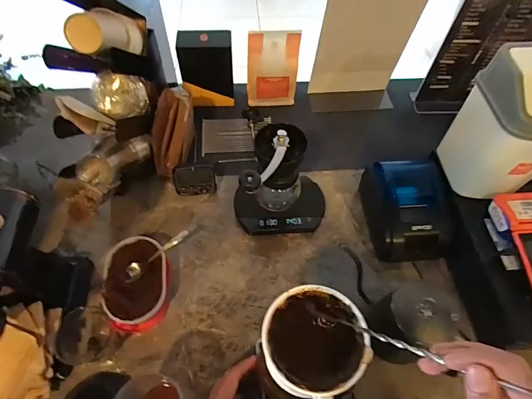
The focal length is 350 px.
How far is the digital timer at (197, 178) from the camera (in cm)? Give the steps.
Endpoints: (172, 179), (216, 179)
Real size ≈ 8.8 cm
Apparent size = 216 - 172 = 44 px
Depth = focal length * real size / apparent size = 350 * 8.8 / 44 = 70.0 cm
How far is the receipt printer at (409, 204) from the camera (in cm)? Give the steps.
Endpoints: (404, 161), (404, 261)
Real size ≈ 19.2 cm
Apparent size = 261 - 161 = 100 px
Depth = focal length * real size / apparent size = 350 * 19.2 / 100 = 67.2 cm
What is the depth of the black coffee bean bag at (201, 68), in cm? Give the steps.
Endpoints: (205, 30), (205, 106)
Real size ≈ 17.4 cm
Apparent size = 106 - 30 = 76 px
Depth = focal length * real size / apparent size = 350 * 17.4 / 76 = 80.1 cm
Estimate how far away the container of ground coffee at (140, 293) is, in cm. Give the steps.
Endpoints: (135, 236), (135, 333)
Real size ≈ 16.7 cm
Apparent size = 333 - 236 = 97 px
Depth = focal length * real size / apparent size = 350 * 16.7 / 97 = 60.3 cm
